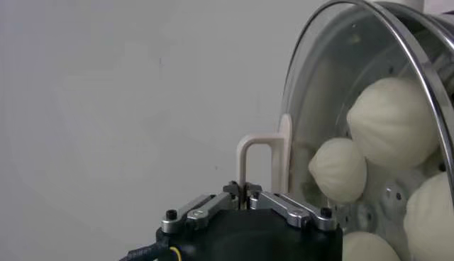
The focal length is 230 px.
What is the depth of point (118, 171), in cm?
52.9
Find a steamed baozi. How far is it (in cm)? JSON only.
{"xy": [338, 169], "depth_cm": 26.7}
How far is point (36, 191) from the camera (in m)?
0.54
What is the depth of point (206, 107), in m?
0.51
